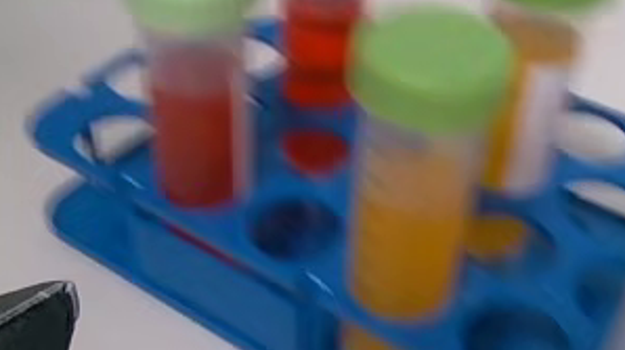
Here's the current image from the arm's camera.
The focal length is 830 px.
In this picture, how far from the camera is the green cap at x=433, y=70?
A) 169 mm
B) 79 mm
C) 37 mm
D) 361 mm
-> A
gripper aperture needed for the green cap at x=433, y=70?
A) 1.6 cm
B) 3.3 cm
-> B
